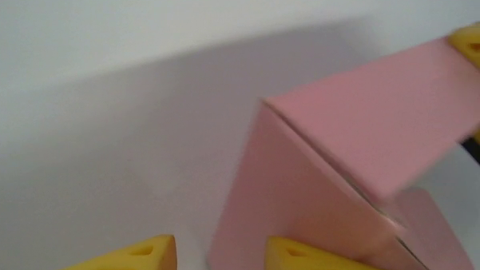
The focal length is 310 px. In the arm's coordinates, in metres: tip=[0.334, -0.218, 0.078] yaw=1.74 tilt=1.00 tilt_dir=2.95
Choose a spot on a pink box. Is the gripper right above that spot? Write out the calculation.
Pink box: pixel (288, 184)
Spot straight below the gripper: (163, 263)
Error right in the picture ≈ 0.006 m
Error up in the picture ≈ 0.015 m
Picture right, in the arm's axes = (cos(yaw), sin(yaw)) = (cos(1.74), sin(1.74)) = (-0.168, 0.986)
Picture up, in the arm's axes = (-sin(yaw), cos(yaw)) = (-0.986, -0.168)
Move = error right × picture right + error up × picture up = 0.006 × (-0.168, 0.986) + 0.015 × (-0.986, -0.168) = (-0.016, 0.003) m
Goal = tip + move = (0.334, -0.218) + (-0.016, 0.003) = (0.318, -0.215) m
Distance to move = √((-0.016)² + 0.003²) = 0.016 m
Lined up (within 0.02 m)? 0.016 < 0.02, so yes
